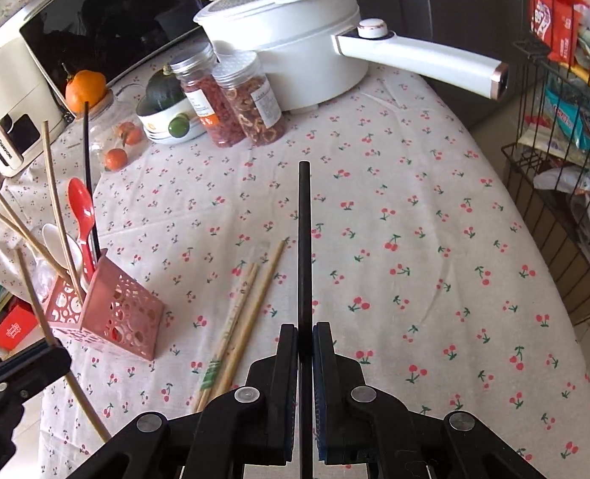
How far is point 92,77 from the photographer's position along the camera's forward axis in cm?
39.6

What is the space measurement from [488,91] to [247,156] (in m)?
0.305

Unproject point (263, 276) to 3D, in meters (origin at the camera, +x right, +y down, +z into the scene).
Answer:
(-0.030, 0.035, 0.297)

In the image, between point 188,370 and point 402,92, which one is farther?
point 402,92

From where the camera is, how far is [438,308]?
0.749 ft

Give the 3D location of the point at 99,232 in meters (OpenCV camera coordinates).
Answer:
(-0.306, -0.013, 0.422)

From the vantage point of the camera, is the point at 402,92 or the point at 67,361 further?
the point at 402,92

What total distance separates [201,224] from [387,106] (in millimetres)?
291

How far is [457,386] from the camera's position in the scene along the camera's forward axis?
187 mm

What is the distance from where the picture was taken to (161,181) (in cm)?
44.0

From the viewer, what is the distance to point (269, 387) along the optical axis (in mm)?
83

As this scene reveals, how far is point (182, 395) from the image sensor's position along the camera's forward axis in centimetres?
24.9

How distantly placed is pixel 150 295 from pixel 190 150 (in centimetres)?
25.6

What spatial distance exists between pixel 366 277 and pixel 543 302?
160mm

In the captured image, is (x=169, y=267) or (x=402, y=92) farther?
(x=402, y=92)

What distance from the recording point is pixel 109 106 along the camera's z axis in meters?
0.446

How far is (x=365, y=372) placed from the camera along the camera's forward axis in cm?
21.8

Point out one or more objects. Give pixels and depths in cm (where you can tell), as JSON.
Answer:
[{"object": "white pot", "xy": [288, 26], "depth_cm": 31.1}, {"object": "black chopstick", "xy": [304, 234]}, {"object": "holder", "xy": [114, 310], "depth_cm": 24.1}]
